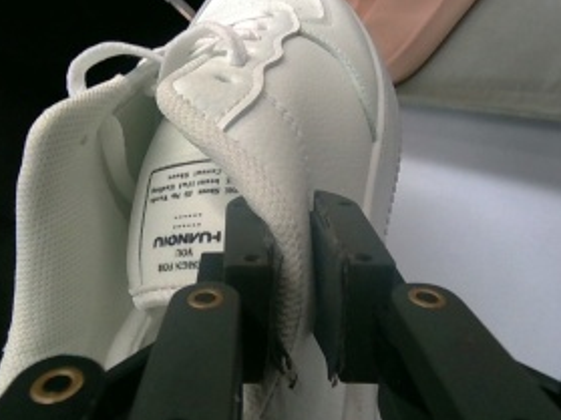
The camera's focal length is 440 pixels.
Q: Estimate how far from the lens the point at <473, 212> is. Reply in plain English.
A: The distance between the lens and the point at <473, 212> is 31.1 cm.
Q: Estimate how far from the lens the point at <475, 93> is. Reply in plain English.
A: The distance between the lens and the point at <475, 93> is 34.6 cm.
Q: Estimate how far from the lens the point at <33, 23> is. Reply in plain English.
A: The distance between the lens and the point at <33, 23> is 108.3 cm.
